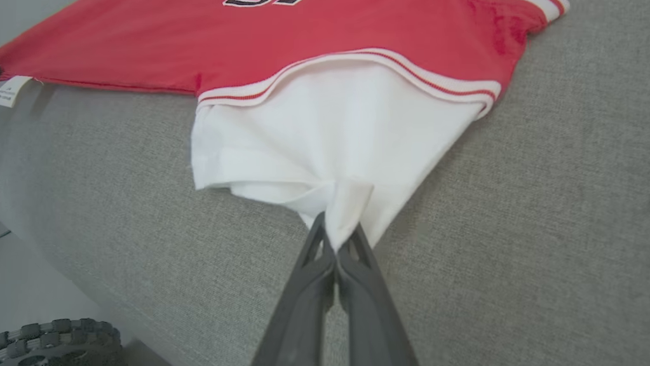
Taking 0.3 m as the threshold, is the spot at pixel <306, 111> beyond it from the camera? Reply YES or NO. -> NO
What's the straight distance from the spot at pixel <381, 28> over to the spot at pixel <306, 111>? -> 0.065 m
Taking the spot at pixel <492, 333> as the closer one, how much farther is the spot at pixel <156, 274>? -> 0.071 m
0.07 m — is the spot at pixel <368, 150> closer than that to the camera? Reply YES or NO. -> NO
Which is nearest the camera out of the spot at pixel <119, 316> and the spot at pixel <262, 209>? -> The spot at pixel <262, 209>
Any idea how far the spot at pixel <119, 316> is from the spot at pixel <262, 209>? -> 0.120 m
